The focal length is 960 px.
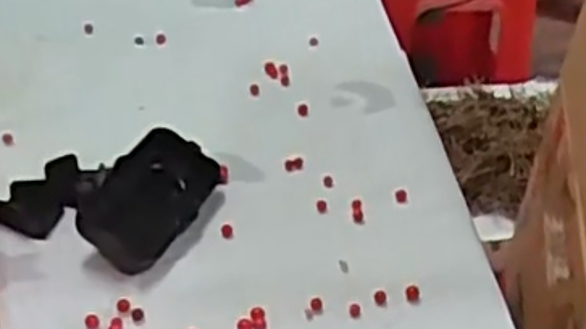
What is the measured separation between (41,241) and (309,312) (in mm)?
160

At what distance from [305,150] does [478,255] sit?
15.6cm

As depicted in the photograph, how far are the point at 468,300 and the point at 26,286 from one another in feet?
0.784

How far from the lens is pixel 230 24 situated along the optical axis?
2.761 feet

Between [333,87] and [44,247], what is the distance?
273 millimetres

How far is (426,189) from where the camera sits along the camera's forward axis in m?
0.611

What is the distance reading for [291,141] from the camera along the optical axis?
2.178 ft

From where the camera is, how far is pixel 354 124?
2.270 ft

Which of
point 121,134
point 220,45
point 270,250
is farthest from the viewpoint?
point 220,45

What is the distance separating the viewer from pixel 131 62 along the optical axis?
2.475 feet

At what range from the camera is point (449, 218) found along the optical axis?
58.7 cm

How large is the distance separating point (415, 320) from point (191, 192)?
0.164 metres

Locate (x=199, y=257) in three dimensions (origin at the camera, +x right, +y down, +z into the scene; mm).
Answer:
(-52, 52, 538)

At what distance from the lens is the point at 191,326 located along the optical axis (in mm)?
489

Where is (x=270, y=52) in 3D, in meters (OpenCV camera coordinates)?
(-0.018, -0.089, 0.778)

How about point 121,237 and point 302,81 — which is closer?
point 121,237

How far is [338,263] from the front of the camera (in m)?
0.538

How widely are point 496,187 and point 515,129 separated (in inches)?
3.88

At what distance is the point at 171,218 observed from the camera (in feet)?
1.842

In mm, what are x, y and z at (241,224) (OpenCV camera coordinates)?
(-30, 36, 569)

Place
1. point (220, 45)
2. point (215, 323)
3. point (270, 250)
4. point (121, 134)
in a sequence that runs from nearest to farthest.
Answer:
point (215, 323) < point (270, 250) < point (121, 134) < point (220, 45)

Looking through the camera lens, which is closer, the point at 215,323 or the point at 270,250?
the point at 215,323

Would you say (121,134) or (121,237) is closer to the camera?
(121,237)
